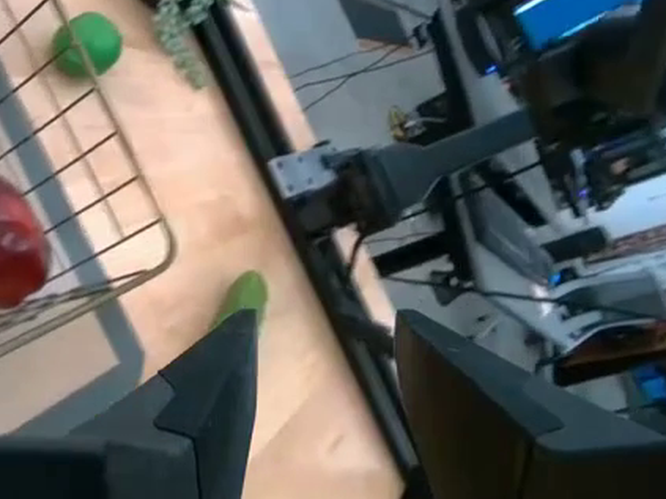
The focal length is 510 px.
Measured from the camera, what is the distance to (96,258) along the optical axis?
38.1 centimetres

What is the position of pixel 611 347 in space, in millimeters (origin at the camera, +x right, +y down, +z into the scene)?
(2037, 720, 3991)

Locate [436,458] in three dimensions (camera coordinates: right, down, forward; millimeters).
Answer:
(17, 34, 86)

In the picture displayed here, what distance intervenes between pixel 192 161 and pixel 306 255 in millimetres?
182

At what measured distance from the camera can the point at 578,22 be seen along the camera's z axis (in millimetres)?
1149

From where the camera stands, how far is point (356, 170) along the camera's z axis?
1.880 feet

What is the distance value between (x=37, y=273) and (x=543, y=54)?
35.2cm

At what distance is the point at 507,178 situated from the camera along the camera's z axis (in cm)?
123.9

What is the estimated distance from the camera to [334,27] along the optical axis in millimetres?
3306

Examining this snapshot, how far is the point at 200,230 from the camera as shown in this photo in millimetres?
493

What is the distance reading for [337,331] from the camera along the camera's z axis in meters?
0.63

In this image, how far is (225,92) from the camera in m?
0.60

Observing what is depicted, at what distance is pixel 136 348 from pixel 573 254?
296.4 centimetres

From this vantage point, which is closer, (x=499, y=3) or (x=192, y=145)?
(x=192, y=145)

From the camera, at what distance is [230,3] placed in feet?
2.15

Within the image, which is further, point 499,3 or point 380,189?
point 499,3

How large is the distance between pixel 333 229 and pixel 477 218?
51.1 cm

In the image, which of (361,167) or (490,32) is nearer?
(361,167)

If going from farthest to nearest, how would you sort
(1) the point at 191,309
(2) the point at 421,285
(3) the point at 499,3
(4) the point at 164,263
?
(2) the point at 421,285 > (3) the point at 499,3 > (1) the point at 191,309 > (4) the point at 164,263

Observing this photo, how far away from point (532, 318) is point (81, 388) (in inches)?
41.86

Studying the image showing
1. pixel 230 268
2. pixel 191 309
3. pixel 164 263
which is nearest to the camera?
pixel 164 263

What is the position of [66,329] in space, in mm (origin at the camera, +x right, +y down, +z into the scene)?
(-188, 57, 341)

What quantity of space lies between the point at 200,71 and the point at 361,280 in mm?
344
